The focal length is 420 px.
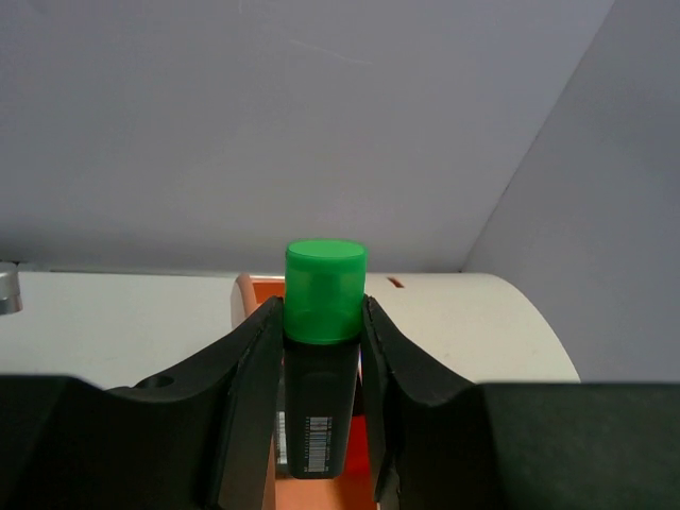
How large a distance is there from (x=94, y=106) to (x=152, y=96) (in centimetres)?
6.6

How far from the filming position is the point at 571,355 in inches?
20.40

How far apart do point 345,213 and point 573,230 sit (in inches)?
12.19

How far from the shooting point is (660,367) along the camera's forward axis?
16.29 inches

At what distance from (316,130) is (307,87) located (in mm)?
56

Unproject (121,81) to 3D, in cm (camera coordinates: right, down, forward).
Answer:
(-24.0, -19.8, 45.2)

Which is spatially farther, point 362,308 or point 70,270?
point 70,270

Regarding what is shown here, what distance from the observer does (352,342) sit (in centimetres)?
13.6

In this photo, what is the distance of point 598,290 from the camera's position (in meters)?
0.486

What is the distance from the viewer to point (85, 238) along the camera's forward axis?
22.89 inches

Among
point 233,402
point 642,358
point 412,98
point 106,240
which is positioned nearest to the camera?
point 233,402

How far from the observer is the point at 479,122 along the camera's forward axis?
0.567 meters

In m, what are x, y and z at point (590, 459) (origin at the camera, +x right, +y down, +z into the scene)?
(0.019, 0.015, 0.031)

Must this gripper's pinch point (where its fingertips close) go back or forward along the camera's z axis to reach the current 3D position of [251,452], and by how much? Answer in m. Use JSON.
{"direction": "back", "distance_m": 0.053}

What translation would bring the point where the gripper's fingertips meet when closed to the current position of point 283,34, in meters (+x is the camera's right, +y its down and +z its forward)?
(-0.056, -0.263, 0.299)

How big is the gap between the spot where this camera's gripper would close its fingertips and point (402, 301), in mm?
158

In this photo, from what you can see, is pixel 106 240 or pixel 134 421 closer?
pixel 134 421

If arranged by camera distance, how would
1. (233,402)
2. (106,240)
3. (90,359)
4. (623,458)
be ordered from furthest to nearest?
(106,240) → (90,359) → (233,402) → (623,458)

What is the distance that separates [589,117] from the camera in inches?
20.10

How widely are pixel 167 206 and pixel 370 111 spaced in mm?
303

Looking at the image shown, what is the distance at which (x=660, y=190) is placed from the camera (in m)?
0.423

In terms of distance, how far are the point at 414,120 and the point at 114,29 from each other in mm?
357

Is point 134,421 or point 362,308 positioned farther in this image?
point 362,308

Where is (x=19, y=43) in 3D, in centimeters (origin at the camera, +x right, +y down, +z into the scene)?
(-32.1, -21.8, 41.2)

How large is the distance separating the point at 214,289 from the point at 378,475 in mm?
534

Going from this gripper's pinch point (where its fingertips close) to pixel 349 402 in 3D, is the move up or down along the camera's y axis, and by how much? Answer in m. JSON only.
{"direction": "down", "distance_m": 0.033}

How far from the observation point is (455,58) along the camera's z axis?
50.1 centimetres
